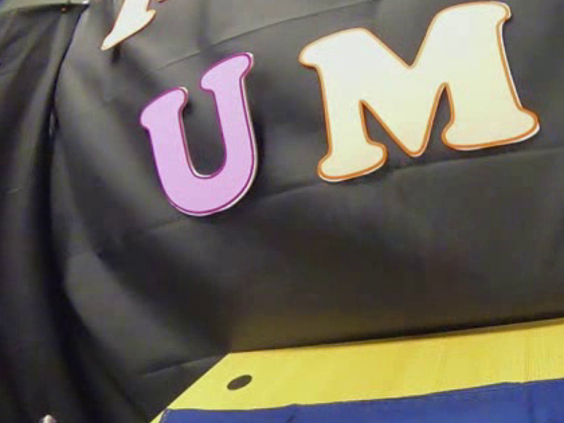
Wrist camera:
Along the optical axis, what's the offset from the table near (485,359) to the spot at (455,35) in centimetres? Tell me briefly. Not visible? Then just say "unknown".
That's about 11.1 cm.

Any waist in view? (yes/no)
no

